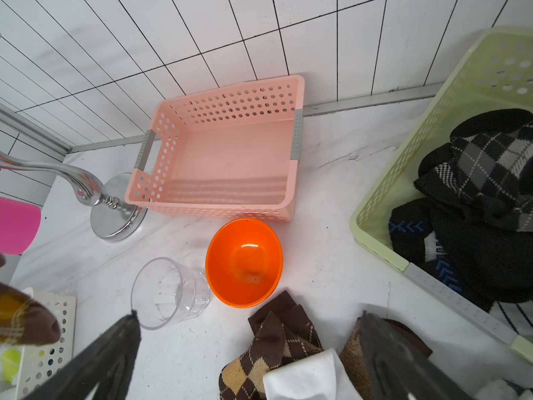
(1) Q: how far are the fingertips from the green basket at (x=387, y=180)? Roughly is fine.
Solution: 25 cm
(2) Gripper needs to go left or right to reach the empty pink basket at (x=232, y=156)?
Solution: left
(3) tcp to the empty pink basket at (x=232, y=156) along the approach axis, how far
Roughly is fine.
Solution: 37 cm
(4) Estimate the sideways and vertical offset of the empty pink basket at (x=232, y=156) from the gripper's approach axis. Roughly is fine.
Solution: left by 4 cm, then down by 4 cm
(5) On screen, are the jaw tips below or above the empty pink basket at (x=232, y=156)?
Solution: below
